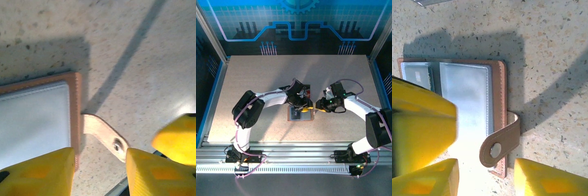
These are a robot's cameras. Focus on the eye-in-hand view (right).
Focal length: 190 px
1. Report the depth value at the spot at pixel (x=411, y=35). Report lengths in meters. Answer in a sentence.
The spot at pixel (x=411, y=35) has a depth from the camera of 0.210 m.
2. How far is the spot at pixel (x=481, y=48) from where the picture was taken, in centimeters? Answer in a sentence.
From the lens, the spot at pixel (x=481, y=48) is about 15.5 cm away.
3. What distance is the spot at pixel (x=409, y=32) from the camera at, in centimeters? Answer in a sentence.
The spot at pixel (x=409, y=32) sits 21.0 cm from the camera.
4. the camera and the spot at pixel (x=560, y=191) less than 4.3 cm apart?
No
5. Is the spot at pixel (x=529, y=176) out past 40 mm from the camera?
Yes
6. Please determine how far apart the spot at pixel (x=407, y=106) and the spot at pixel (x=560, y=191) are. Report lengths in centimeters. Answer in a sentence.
The distance from the spot at pixel (x=407, y=106) to the spot at pixel (x=560, y=191) is 7.9 cm.
